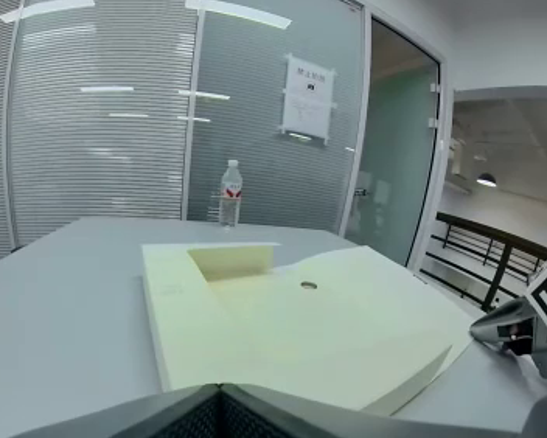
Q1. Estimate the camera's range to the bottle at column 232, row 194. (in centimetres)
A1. 76.4 cm

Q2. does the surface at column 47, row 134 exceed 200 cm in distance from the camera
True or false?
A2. false

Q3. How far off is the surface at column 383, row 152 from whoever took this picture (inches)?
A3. 91.1 in

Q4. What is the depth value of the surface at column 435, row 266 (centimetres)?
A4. 202.1 cm

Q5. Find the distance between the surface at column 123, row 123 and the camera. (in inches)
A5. 42.6 in

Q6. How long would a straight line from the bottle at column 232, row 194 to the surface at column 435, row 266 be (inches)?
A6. 83.6 in

